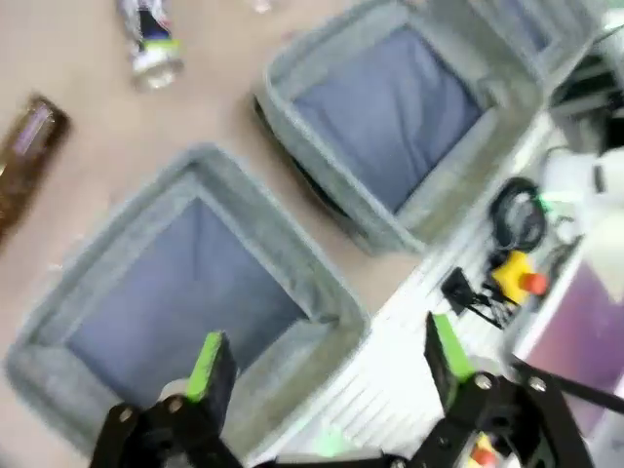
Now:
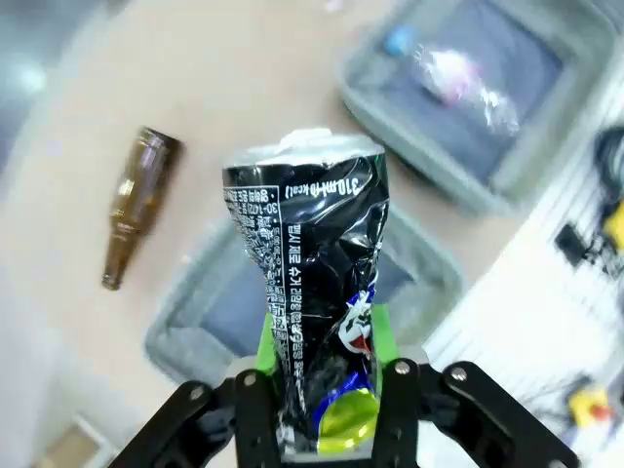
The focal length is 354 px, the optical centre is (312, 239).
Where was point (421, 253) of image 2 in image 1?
[318, 288]
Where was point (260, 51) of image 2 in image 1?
[178, 38]
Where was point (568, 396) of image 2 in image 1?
hidden
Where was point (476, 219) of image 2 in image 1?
[375, 256]
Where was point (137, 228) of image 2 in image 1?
[7, 216]
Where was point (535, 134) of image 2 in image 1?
[450, 173]
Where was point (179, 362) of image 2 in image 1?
[42, 388]
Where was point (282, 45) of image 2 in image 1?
[203, 37]
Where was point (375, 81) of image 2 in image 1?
[294, 91]
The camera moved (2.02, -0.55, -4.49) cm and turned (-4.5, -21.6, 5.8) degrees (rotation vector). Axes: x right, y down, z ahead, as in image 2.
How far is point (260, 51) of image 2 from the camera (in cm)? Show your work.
Same point in image 1: (178, 38)
Lens distortion: too large to triangulate
Estimated depth ≈ 37.3 cm
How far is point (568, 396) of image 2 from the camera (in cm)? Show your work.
Same point in image 1: hidden, so can't triangulate
Estimated depth ≈ 52.0 cm
